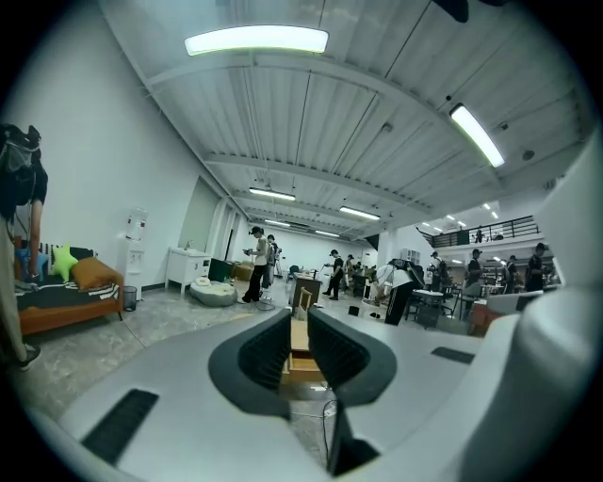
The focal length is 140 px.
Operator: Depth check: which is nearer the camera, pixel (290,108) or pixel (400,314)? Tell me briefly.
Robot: Of the two, pixel (290,108) and pixel (400,314), the one nearest the camera is pixel (290,108).
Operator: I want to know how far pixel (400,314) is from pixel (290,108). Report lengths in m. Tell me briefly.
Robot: Pixel (400,314) and pixel (290,108) are 3.43 metres apart.
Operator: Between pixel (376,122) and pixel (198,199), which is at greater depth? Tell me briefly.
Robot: Of pixel (376,122) and pixel (198,199), the more distant from the viewpoint is pixel (198,199).
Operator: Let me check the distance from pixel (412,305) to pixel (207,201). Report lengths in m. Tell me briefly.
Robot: Pixel (207,201) lies at a distance from pixel (412,305) of about 6.19 metres.
